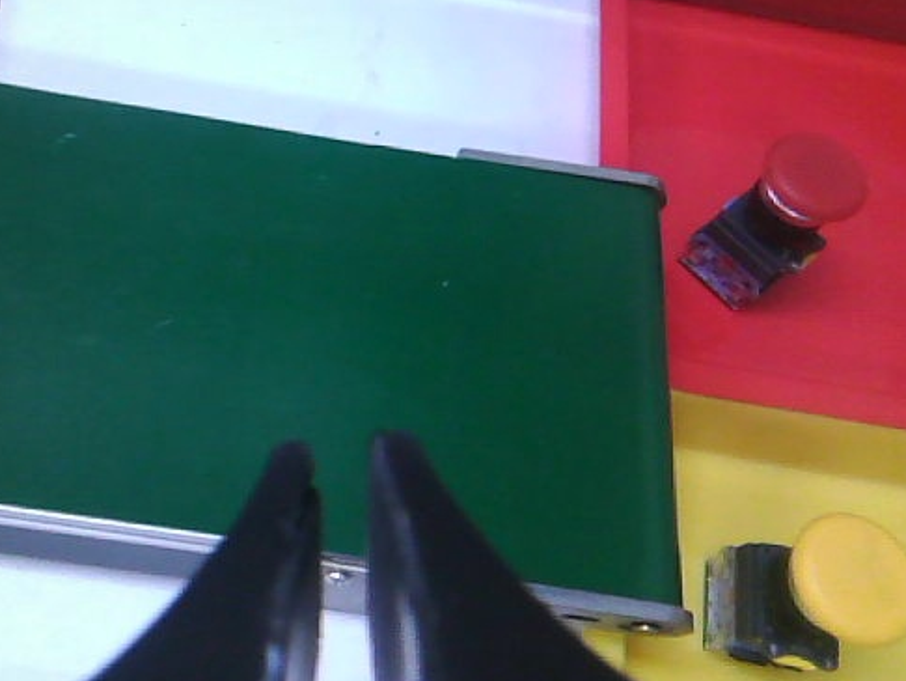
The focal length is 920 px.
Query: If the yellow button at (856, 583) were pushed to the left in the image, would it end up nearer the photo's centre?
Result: Yes
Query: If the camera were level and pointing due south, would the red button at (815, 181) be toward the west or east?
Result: West
